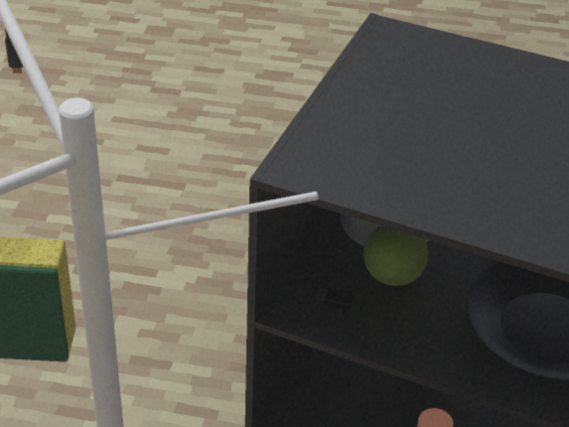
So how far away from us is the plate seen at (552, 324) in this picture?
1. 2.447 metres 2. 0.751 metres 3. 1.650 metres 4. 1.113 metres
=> 4.
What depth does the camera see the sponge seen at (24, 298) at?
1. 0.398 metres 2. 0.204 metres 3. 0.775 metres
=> 3.
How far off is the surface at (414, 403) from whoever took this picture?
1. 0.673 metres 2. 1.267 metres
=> 2.
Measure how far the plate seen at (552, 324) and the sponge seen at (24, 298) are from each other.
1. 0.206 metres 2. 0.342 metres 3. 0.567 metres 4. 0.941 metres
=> 3.
